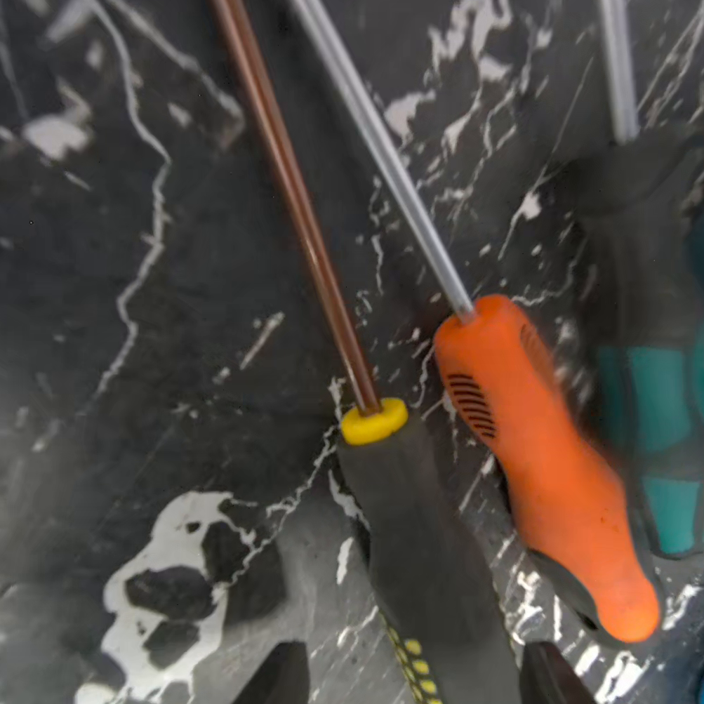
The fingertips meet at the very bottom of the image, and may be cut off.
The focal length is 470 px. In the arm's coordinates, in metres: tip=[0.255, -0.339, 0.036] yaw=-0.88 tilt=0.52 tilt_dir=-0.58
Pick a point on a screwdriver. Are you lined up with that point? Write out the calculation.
Screwdriver: at (431, 578)
Spot straight below the gripper: (403, 642)
Gap right in the picture ≈ 0.007 m
Gap up in the picture ≈ 0.013 m
Picture right, in the arm's axes = (cos(yaw), sin(yaw)) = (cos(-0.88), sin(-0.88)) = (0.637, -0.771)
Picture up, in the arm's axes = (-sin(yaw), cos(yaw)) = (0.771, 0.637)
Move = gap right * picture right + gap up * picture up = 0.007 * (0.637, -0.771) + 0.013 * (0.771, 0.637) = (0.014, 0.003) m
Target = tip + move = (0.255, -0.339) + (0.014, 0.003) = (0.269, -0.336) m
Distance to move = sqrt(0.014^2 + 0.003^2) = 0.014 m
Lined up (within 0.02 m)? 0.014 < 0.02, so yes
